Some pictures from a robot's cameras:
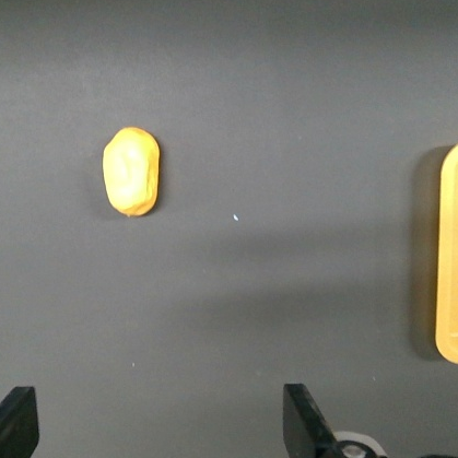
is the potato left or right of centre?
Left

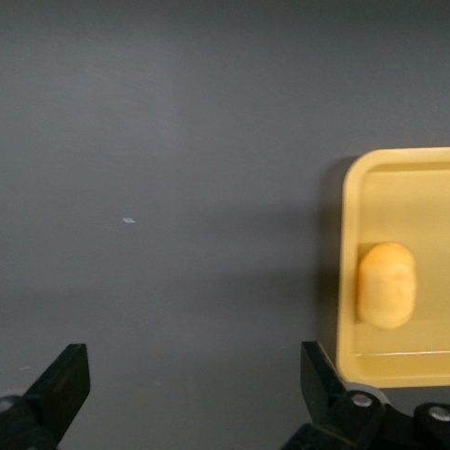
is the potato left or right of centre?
Right

